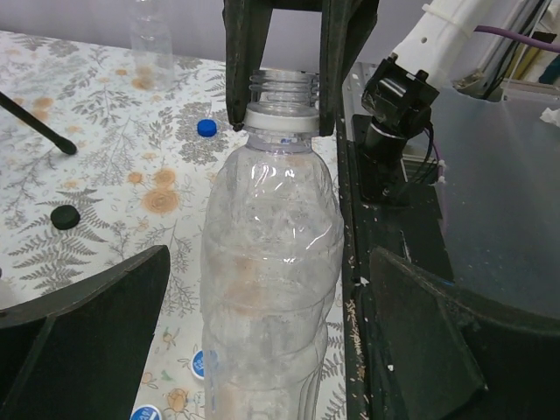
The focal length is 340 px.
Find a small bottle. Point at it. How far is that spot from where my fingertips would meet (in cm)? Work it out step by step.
Where the fingertips would meet: pixel (269, 254), depth ≈ 14.9 cm
Small bottle: pixel (150, 34), depth ≈ 52.7 cm
Forward = object depth − fingertip depth = 52.7 − 14.9 = 37.8 cm
Right of the fingertips ≈ -18.8 cm
Down from the fingertips ≈ -29.5 cm
Straight-line distance = √(forward² + right² + down²) = √(37.8² + (-18.8)² + (-29.5)²) = 51.5 cm
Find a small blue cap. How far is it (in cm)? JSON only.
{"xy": [206, 127], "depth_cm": 52.6}
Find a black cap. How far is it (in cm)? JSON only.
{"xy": [65, 216], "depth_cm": 40.0}
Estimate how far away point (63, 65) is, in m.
0.613
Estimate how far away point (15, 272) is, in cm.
36.1
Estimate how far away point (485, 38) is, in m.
0.655
